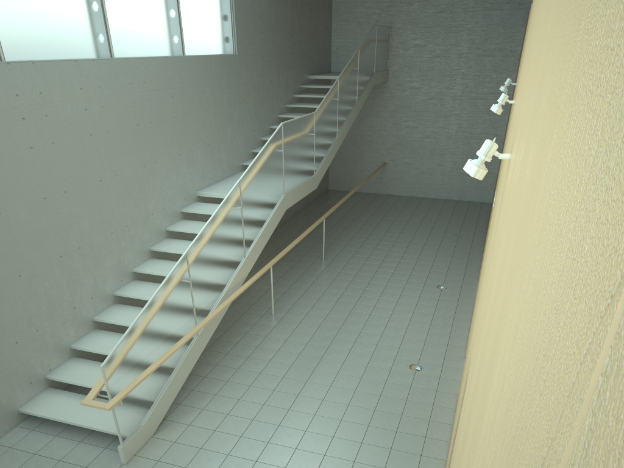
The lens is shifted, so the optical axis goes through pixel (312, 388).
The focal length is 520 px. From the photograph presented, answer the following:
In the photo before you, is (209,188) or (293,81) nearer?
(209,188)

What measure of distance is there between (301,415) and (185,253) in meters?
2.24

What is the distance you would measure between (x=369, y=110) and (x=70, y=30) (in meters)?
10.0

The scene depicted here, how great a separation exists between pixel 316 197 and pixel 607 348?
15278 millimetres

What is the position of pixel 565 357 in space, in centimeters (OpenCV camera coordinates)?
(15, -2, 30)

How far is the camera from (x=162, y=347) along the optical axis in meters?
5.63

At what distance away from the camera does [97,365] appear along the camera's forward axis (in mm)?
6340

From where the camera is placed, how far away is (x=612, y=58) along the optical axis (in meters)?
0.33

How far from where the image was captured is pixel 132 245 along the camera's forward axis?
7.25 m

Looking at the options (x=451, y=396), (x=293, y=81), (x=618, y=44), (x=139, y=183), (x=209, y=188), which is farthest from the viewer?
(x=293, y=81)

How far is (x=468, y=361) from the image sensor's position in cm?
380

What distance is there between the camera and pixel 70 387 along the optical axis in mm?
6537

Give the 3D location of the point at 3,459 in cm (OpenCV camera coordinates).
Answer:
(-322, 73, 541)

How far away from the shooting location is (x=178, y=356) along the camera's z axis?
19.6ft

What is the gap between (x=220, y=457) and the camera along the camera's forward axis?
5434 millimetres

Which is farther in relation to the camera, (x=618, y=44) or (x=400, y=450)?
(x=400, y=450)

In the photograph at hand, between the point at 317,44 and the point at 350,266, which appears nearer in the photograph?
the point at 350,266

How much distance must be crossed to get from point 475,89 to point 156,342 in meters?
11.8

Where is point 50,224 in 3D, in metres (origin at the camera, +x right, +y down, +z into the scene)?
(-2.94, -1.85, 5.82)

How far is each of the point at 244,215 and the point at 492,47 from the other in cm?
959

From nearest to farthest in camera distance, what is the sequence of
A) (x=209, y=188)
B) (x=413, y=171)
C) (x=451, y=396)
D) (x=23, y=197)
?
1. (x=23, y=197)
2. (x=451, y=396)
3. (x=209, y=188)
4. (x=413, y=171)

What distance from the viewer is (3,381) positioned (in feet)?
18.3

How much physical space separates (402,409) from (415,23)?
11.3 meters
